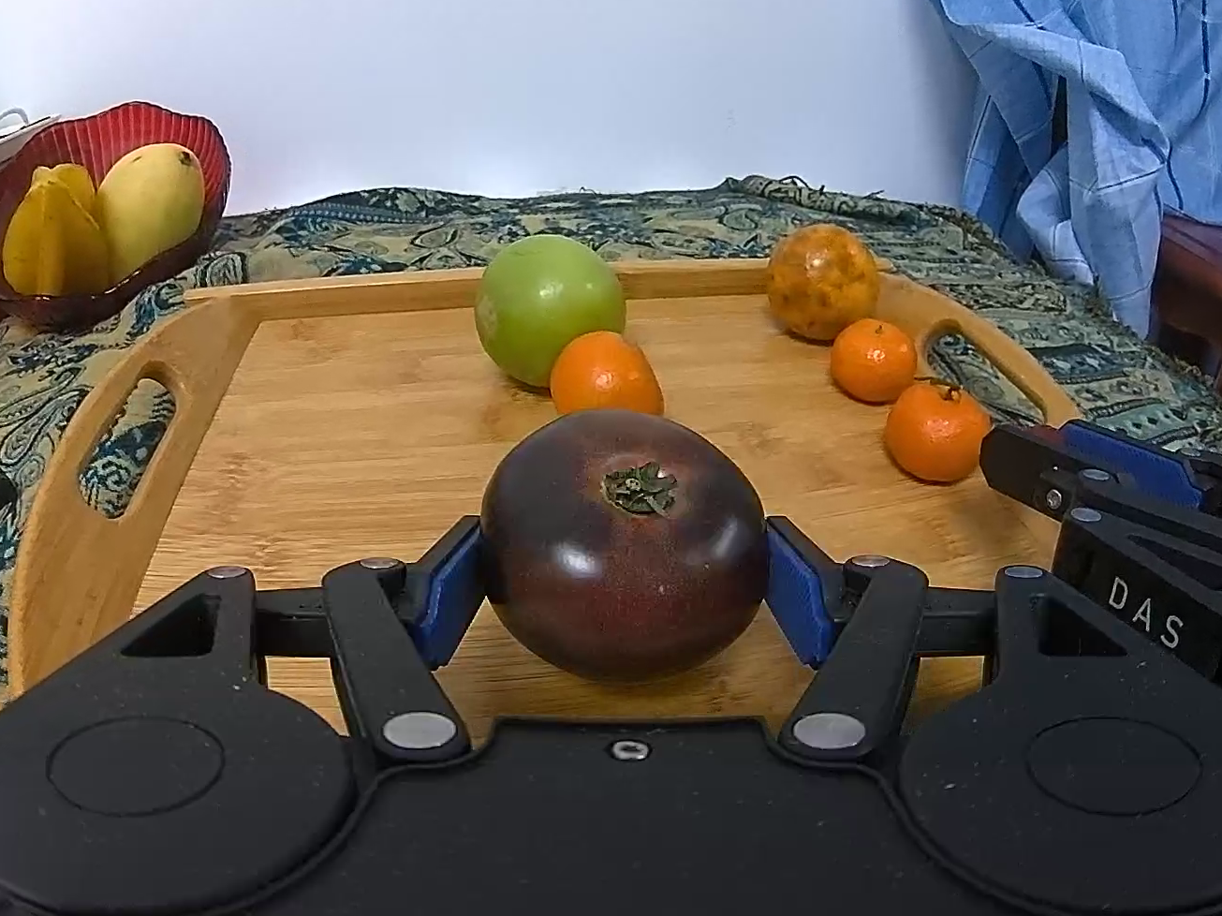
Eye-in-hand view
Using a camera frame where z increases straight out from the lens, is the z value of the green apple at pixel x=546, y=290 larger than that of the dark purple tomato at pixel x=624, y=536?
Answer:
yes
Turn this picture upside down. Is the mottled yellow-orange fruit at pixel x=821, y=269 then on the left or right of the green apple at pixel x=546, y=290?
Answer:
left
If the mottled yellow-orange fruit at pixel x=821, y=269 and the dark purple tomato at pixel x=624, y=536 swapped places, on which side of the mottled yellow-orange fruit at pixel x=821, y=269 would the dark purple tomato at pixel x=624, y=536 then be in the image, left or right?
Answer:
right
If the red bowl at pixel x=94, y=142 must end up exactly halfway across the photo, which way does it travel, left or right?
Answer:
right
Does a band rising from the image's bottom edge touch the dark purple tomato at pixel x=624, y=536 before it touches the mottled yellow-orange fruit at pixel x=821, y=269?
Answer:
yes
